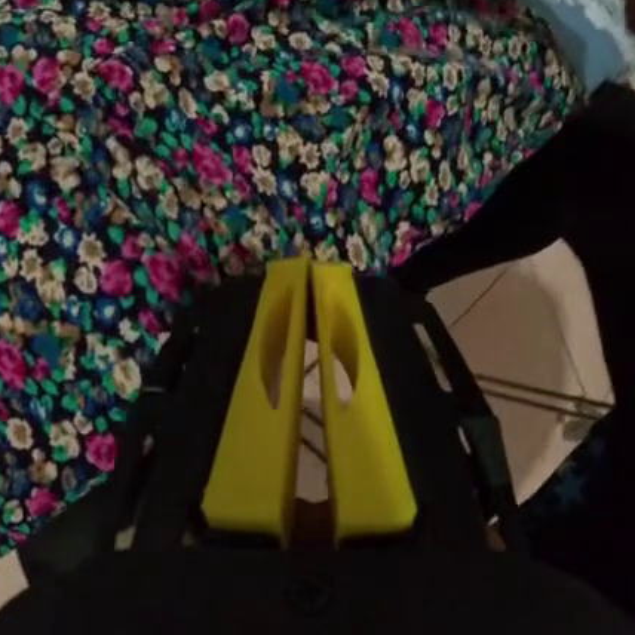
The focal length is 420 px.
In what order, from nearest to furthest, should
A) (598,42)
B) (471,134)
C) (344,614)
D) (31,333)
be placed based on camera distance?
(344,614)
(31,333)
(471,134)
(598,42)

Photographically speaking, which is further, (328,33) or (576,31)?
(576,31)

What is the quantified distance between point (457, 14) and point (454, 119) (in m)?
0.123

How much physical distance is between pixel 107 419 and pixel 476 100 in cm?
37.2

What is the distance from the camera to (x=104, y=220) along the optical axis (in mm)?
235

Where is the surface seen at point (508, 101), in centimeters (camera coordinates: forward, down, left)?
(32.5, -19.3, -17.5)

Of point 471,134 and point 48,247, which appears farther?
point 471,134

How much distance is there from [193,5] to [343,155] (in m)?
0.166

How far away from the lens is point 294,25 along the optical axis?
0.907 feet

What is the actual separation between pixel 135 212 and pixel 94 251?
0.036 metres

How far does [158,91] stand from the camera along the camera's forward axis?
9.47 inches

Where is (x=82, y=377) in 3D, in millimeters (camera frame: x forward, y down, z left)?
(236, 39, 146)

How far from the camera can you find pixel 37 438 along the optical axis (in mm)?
229

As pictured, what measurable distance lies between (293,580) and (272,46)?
319 mm

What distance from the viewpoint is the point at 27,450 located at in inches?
8.91

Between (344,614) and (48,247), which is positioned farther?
(48,247)

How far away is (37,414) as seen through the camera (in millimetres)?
228

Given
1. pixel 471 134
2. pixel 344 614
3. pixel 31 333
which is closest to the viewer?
pixel 344 614

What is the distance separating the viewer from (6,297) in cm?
21.5

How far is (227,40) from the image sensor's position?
25.7cm

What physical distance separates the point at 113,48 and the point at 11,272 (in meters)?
0.167

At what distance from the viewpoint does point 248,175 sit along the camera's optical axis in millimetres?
258

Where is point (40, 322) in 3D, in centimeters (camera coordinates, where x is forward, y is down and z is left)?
(22.3, 0.6, 16.9)
